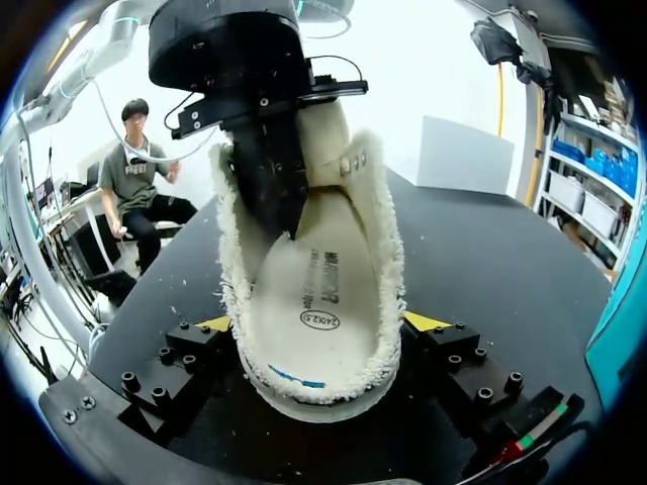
Where along the depth axis is the point at [204, 393], counting from the camera?
A. 2.5 centimeters
B. 11.9 centimeters
C. 5.5 centimeters
D. 25.7 centimeters
C.
How far into the scene is the point at [440, 299], counting from the camera?
A. 3.1 centimeters
B. 6.5 centimeters
C. 1.5 centimeters
D. 13.6 centimeters
D.
How far off is the point at [152, 280] from whoever took this picture?
A. 3.4 centimeters
B. 14.8 centimeters
C. 7.1 centimeters
D. 1.7 centimeters
B.
What's the distance to the point at [430, 74] from the camera position?
A. 116.4 centimeters
B. 74.4 centimeters
A.
